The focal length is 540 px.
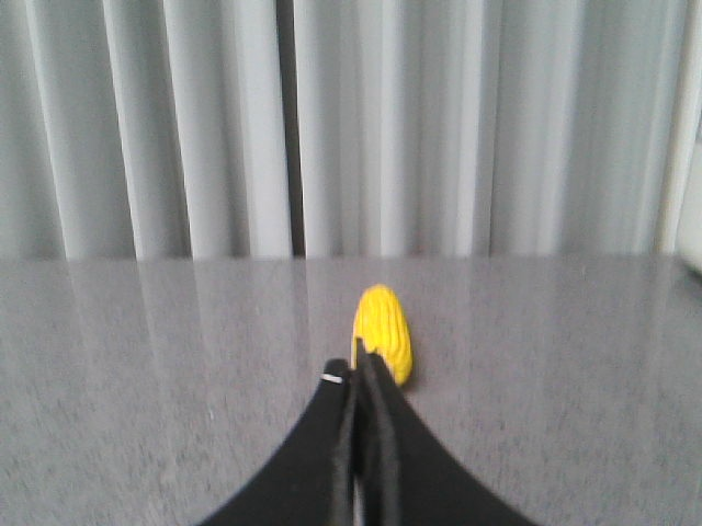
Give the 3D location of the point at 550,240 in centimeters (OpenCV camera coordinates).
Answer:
(29.3, -1.4, 78.5)

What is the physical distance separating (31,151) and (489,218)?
2.207ft

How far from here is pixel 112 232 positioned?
83.3 cm

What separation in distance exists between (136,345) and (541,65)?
1.967 feet

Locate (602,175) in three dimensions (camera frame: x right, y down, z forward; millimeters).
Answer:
(358, -104, 763)

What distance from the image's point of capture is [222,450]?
0.38m

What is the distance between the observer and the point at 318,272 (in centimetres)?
74.6

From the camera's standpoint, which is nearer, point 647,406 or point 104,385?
point 647,406

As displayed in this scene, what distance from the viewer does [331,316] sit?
1.967 ft

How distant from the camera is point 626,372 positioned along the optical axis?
18.43 inches

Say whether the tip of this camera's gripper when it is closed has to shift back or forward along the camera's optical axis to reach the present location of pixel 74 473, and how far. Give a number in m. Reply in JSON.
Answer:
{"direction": "forward", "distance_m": 0.244}

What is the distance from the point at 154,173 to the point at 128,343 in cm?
33.7

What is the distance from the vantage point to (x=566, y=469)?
35.3 centimetres

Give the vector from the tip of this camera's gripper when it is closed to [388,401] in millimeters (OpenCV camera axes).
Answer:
(4, -6, -25)

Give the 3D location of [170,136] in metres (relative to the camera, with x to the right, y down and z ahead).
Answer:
(-0.260, -0.168, 0.798)

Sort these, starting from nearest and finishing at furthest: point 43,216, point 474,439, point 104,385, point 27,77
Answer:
point 474,439 → point 104,385 → point 27,77 → point 43,216

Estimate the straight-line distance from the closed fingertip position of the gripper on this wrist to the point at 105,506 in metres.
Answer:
0.29

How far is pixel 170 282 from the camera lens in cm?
72.0

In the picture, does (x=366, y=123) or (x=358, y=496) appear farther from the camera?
(x=366, y=123)

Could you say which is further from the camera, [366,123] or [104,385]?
[366,123]

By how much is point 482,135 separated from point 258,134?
12.22 inches

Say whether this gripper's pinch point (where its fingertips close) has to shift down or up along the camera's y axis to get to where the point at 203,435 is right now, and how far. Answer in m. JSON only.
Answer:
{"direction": "down", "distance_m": 0.103}

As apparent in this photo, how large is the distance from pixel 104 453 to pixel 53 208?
553 millimetres

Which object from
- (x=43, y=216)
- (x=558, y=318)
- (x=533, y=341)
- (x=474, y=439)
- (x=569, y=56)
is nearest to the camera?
(x=474, y=439)

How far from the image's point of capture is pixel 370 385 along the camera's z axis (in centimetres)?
9.8

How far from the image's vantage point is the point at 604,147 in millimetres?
752

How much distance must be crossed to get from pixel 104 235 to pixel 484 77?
1.961 feet
